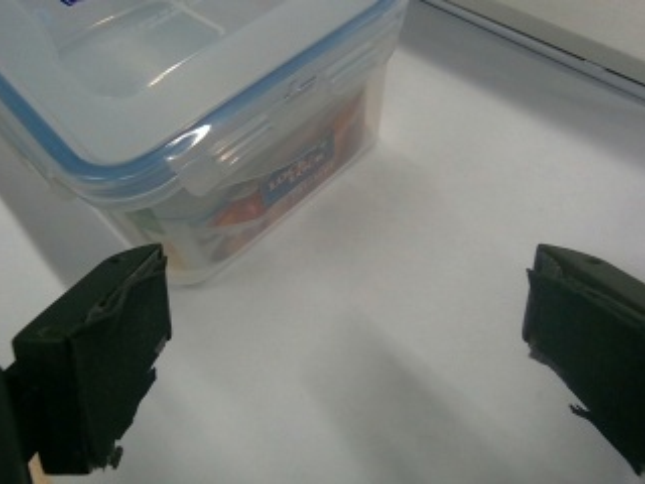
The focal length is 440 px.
Which is closest to the camera between the point at column 27, row 293 and the point at column 3, row 77?
point at column 3, row 77
Could you estimate how far the point at column 396, row 202 is from the camera? Answer in m. Leave out the unit.
0.178
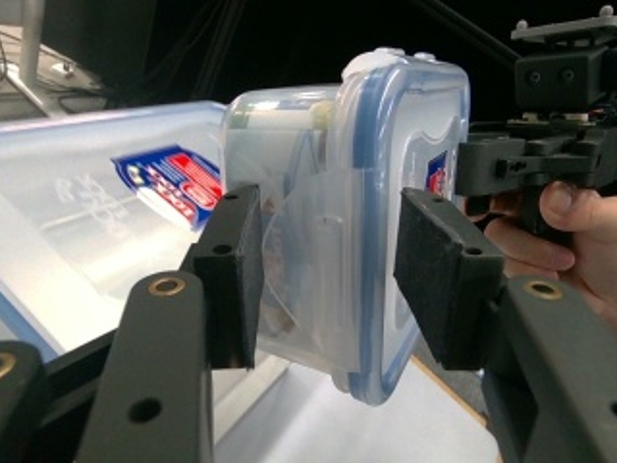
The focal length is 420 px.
Which is closest to the camera between the point at column 575, row 112 and the container at column 357, row 240?
container at column 357, row 240
Could you estimate how far the point at column 51, row 384 is from the camera? Answer in m. Leave out the unit.
0.064
